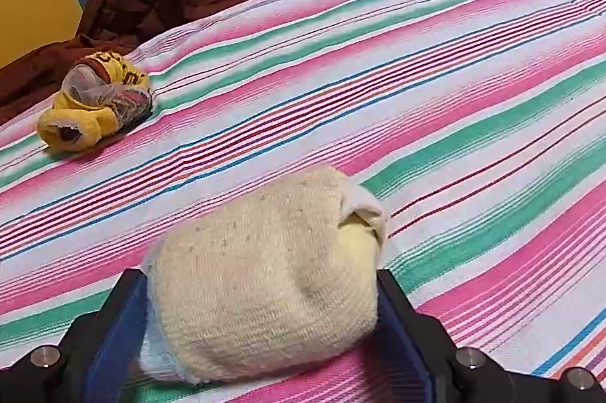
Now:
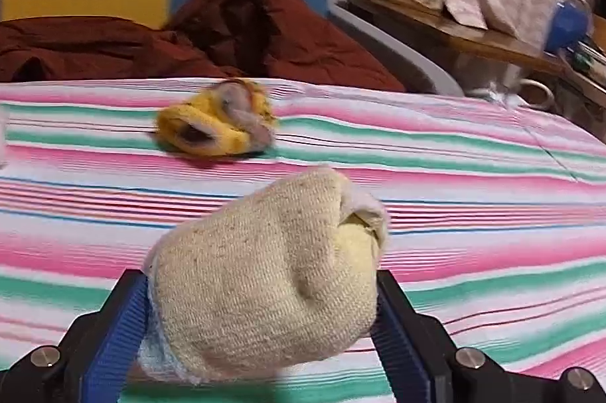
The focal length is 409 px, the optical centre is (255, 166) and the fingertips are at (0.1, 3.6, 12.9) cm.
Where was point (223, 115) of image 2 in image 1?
[78, 102]
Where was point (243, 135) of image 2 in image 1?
[107, 110]
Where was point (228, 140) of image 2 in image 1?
[93, 123]
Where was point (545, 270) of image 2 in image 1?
[515, 104]
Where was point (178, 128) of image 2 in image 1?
[57, 134]
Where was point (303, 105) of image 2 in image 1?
[192, 43]
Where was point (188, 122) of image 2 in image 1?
[56, 124]
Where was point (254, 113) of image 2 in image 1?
[112, 83]
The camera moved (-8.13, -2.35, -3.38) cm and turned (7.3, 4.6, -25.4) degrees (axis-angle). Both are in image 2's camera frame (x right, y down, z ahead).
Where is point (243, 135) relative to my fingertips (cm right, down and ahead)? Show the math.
In image 1: (107, 110)
Lens distortion: small
With the camera's turn undone = (107, 110) rotated by (-7.3, -4.6, 25.4) degrees = (101, 94)
Parallax in x = 101 − 243 = -142 px
Pixels from centre = 101 − 255 = -154 px
Depth = (focal length × move right − pixels from centre × move ahead) / parallax = (409 × (-8.13) − (-154) × (-3.38)) / (-142) = (-3325.17 − 520.52) / (-142) = -3845.69 / (-142) = 27.1 cm
Right of the camera = (x − centre x) × depth / focal length = (243 − 255) × 27.1 / 409 = -0.8 cm
Down from the camera = (y − centre y) × depth / focal length = (135 − 166) × 27.1 / 409 = -2.1 cm
From the fingertips = (right, down, depth) − fingertips = (-0.8, -2.1, 27.1) − (0.1, 3.6, 12.9) = (-0.9, -5.7, 14.2) cm
Between the fingers? no
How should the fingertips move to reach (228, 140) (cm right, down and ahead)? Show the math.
In image 1: (93, 123)
Lens distortion: small
With the camera's turn undone = (93, 123) rotated by (-7.3, -4.6, 25.4) degrees = (82, 99)
Parallax in x = 82 − 228 = -146 px
Pixels from centre = 82 − 255 = -173 px
Depth = (focal length × move right − pixels from centre × move ahead) / parallax = (409 × (-8.13) − (-173) × (-3.38)) / (-146) = (-3325.17 − 584.74) / (-146) = -3909.91 / (-146) = 26.8 cm
Right of the camera = (x − centre x) × depth / focal length = (228 − 255) × 26.8 / 409 = -1.8 cm
Down from the camera = (y − centre y) × depth / focal length = (140 − 166) × 26.8 / 409 = -1.7 cm
From the fingertips = (right, down, depth) − fingertips = (-1.8, -1.7, 26.8) − (0.1, 3.6, 12.9) = (-1.9, -5.3, 13.9) cm
Between the fingers? no
